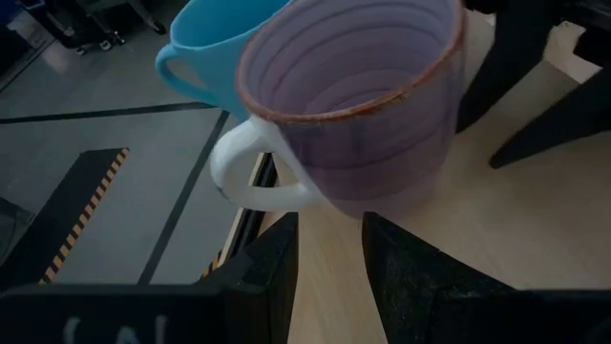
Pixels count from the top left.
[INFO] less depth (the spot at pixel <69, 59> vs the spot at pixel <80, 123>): spot at pixel <80, 123>
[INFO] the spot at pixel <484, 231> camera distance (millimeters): 144
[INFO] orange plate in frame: No
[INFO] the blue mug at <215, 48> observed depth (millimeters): 162
